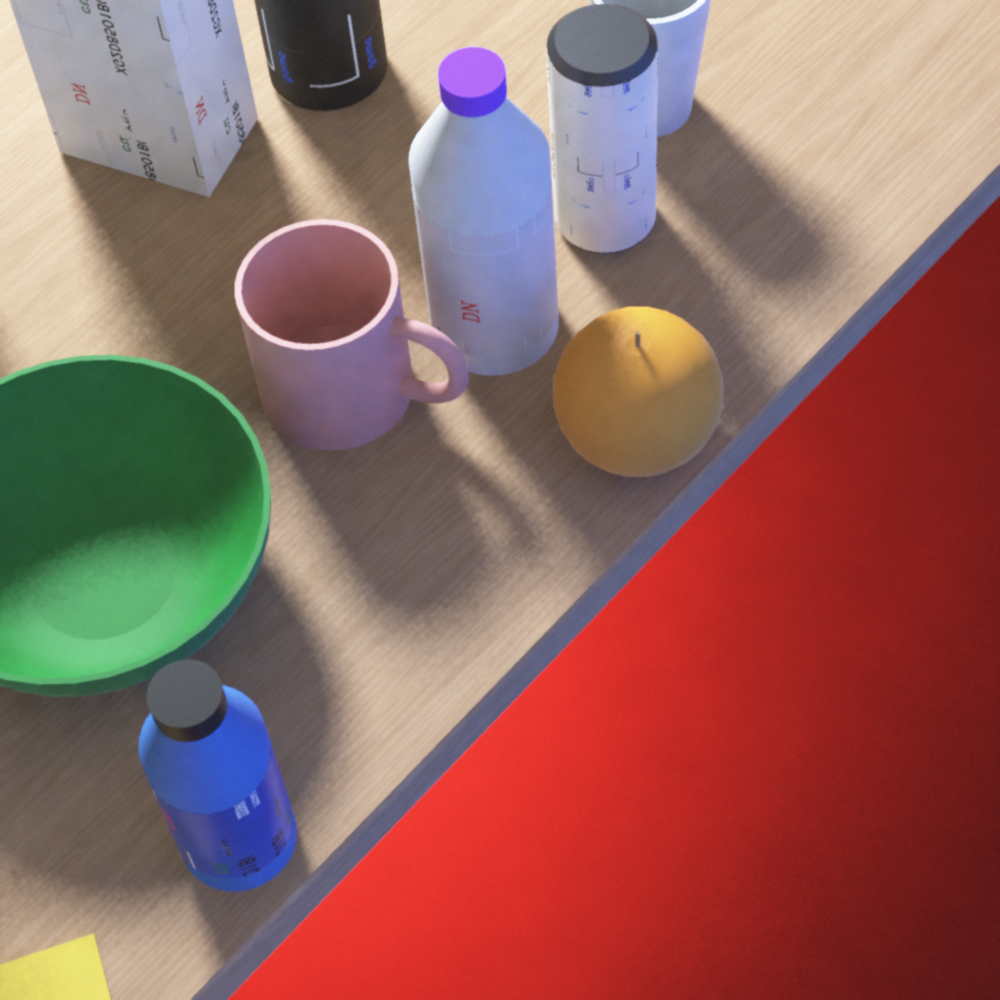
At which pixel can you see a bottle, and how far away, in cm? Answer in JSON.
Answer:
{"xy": [486, 218], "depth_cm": 100.9}

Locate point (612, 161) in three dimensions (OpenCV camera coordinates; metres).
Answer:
(0.055, -0.166, 1.085)

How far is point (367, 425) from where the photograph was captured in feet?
3.554

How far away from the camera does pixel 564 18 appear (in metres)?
1.058

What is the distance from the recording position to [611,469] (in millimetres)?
1047

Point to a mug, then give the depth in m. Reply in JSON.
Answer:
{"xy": [330, 304], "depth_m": 1.115}

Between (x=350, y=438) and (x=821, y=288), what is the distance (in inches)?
10.02

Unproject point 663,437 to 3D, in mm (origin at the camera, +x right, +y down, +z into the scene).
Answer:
(76, -29, 1024)

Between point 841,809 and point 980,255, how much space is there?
1.863 ft

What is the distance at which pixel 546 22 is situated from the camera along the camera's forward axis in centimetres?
124.1

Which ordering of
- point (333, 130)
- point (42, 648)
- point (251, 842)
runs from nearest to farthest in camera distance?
point (251, 842) → point (42, 648) → point (333, 130)

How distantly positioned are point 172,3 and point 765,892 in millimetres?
894

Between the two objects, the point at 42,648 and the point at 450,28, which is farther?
the point at 450,28

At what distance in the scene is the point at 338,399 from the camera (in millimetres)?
1058

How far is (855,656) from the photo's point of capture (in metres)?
1.792

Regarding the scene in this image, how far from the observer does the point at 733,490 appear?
1.883m

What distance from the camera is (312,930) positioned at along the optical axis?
1691 millimetres

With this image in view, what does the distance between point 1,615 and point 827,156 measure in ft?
1.616

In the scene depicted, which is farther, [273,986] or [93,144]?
[273,986]
